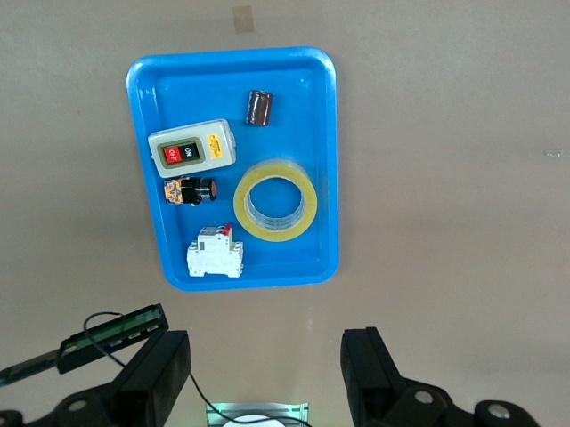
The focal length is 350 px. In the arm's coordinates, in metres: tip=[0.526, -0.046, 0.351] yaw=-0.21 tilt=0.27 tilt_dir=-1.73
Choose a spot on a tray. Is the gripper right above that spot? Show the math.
Tray: pixel (326, 169)
Going straight down, the gripper lands at: (276, 173)
Gap right in the image ≈ 0.070 m
Gap up in the image ≈ 0.009 m
Image right, in the arm's axes = (cos(yaw), sin(yaw)) = (cos(-0.21), sin(-0.21)) = (0.978, -0.208)
Image up, in the arm's axes = (-sin(yaw), cos(yaw)) = (0.208, 0.978)
Move = gap right * image right + gap up * image up = 0.070 * (0.978, -0.208) + 0.009 * (0.208, 0.978) = (0.070, -0.006) m
New position = tip + move = (0.526, -0.046) + (0.070, -0.006) = (0.596, -0.052) m
Distance to move = sqrt(0.070^2 + (-0.006)^2) = 0.070 m
Lined up (within 0.02 m)? 0.070 >= 0.02, so no
